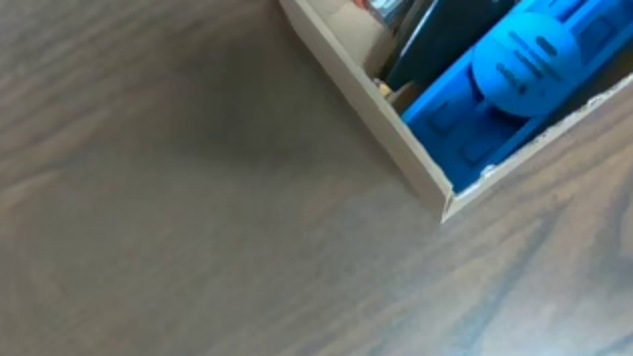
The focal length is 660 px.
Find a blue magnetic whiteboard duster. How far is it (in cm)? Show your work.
Position in the image: (513, 79)
Endpoints: (492, 30), (561, 103)
Size in pixels = sqrt((561 - 492)**2 + (103 - 30)**2) = 100 px
Actual size ~ 5.0 cm
Depth = focal length * actual size / size in pixels = 660 * 5.0 / 100 = 33.0 cm
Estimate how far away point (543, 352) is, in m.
0.325
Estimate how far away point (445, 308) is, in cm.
33.3
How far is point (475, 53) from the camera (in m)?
0.324
